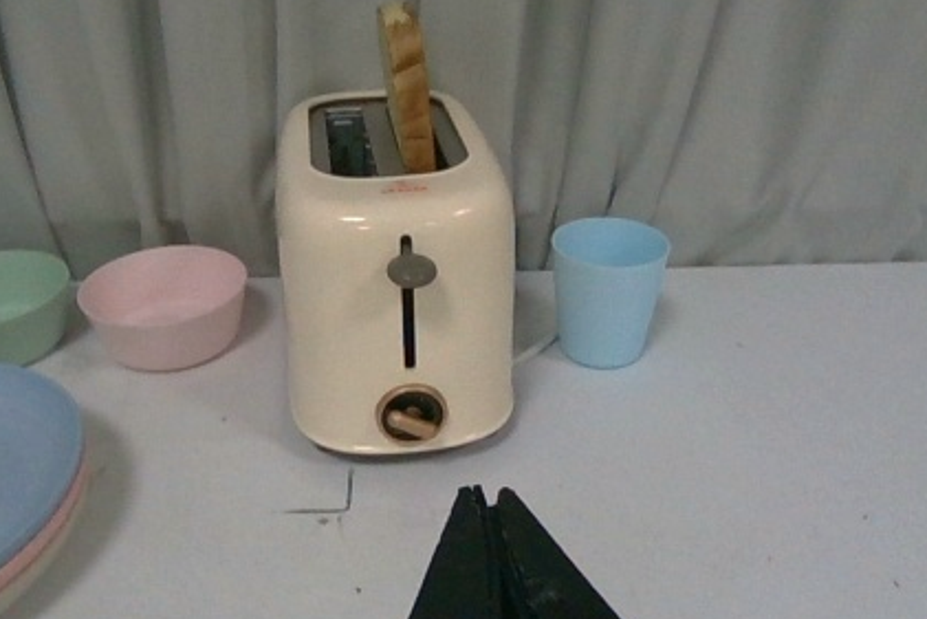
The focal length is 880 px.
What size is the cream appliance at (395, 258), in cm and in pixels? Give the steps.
True size: about 18.4 cm
Endpoints: (395, 137), (395, 452)
Size in the image = 452 - 137 = 315 px
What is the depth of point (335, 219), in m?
0.437
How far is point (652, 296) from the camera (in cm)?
55.8
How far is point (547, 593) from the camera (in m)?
0.079
